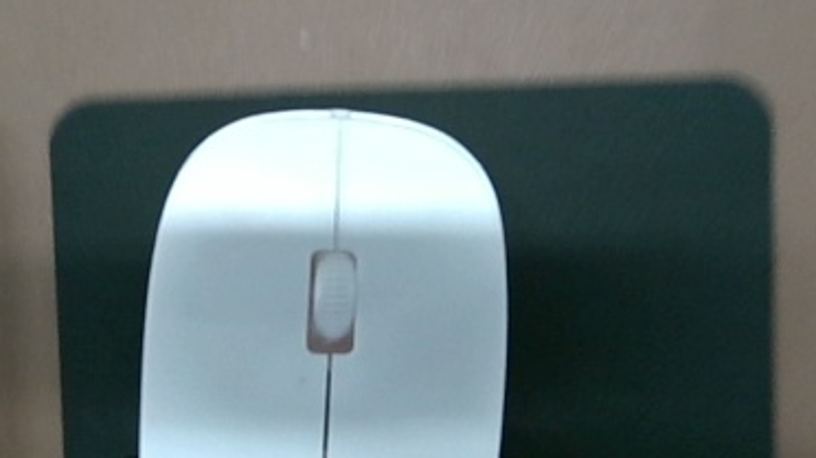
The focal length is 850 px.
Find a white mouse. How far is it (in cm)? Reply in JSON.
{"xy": [325, 347], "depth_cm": 12.9}
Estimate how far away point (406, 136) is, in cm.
13.5
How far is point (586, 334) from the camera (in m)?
0.190
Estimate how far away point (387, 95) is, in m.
0.190
